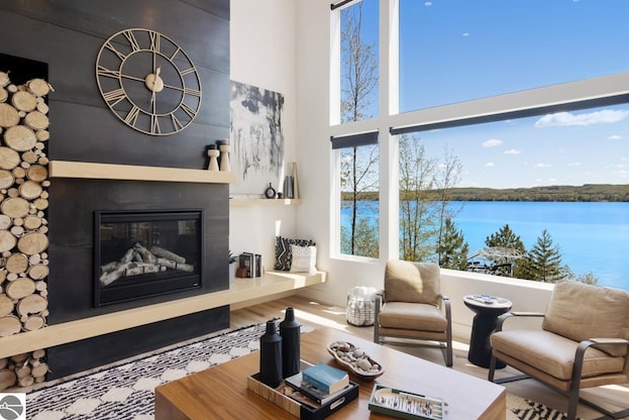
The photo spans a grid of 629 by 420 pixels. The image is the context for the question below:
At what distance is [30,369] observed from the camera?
2761 millimetres

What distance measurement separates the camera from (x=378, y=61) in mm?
4691

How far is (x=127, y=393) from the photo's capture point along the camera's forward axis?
8.61 feet

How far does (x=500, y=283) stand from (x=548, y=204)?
2.86ft

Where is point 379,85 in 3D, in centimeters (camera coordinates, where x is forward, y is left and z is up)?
(456, -79, 153)

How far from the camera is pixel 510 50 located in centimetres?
372

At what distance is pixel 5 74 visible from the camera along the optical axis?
266 centimetres

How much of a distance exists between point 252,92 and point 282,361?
3.82m

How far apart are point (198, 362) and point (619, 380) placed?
301cm

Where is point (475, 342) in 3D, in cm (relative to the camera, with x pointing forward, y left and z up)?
(320, -138, -114)

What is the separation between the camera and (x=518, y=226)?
370 centimetres

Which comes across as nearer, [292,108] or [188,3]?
[188,3]

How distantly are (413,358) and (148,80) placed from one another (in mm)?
3133

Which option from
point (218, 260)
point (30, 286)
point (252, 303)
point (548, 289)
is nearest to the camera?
point (30, 286)

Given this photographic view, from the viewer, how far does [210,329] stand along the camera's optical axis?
12.4 feet

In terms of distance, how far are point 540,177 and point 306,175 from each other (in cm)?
286

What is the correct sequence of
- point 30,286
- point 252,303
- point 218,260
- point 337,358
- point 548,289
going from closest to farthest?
1. point 337,358
2. point 30,286
3. point 548,289
4. point 218,260
5. point 252,303

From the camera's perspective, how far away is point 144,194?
132 inches

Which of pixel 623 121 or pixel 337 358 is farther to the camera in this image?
pixel 623 121

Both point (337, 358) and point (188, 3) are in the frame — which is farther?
point (188, 3)

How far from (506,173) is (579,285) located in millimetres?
1340

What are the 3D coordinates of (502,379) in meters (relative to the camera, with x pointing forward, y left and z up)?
(2.85, -1.44, -1.29)

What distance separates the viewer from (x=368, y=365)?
1989 mm
